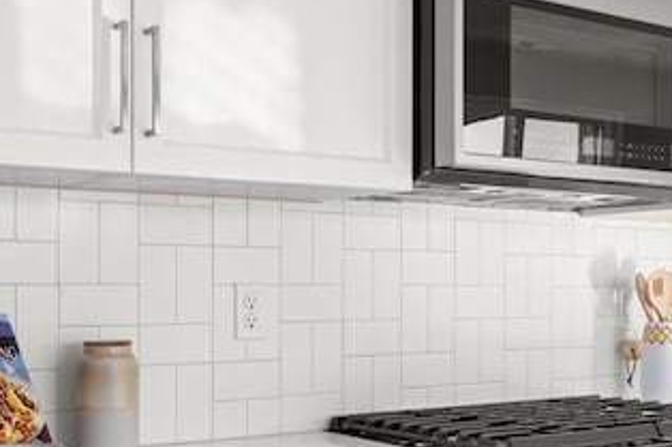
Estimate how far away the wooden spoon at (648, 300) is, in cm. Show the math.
Edges: (647, 275), (651, 321)
Actual size parallel to the image plane: about 11.8 cm
Apparent size = sqrt((651 - 647)^2 + (321 - 275)^2) = 46 px
Focal length: about 1130 px
Depth = focal length * actual size / apparent size = 1130 * 11.8 / 46 = 289.9 cm
